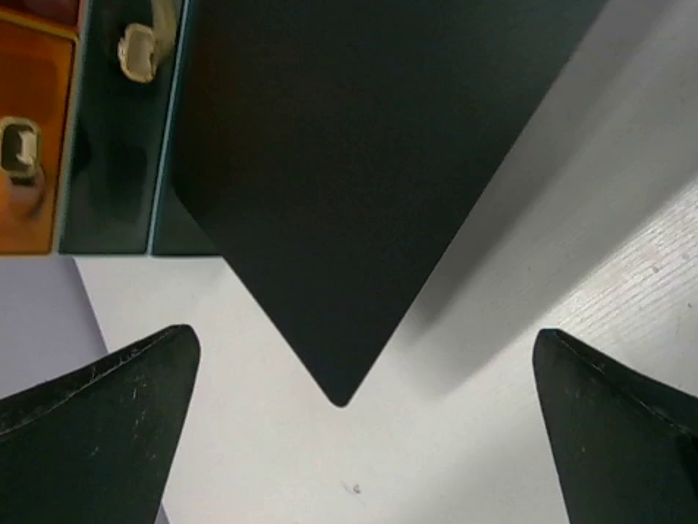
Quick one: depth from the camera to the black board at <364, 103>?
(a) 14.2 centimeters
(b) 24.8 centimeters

b

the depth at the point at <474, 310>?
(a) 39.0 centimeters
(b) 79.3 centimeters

a

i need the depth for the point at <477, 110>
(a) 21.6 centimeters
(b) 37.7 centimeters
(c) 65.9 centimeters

a

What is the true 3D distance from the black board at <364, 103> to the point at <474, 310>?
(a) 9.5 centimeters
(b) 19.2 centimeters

b

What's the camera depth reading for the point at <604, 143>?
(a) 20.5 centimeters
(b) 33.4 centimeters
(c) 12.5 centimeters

b

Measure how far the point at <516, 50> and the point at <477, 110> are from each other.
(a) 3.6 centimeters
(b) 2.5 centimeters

b

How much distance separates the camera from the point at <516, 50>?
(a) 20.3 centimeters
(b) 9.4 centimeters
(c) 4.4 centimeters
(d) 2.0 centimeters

a

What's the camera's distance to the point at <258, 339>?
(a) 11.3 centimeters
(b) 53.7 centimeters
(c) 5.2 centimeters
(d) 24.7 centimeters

b

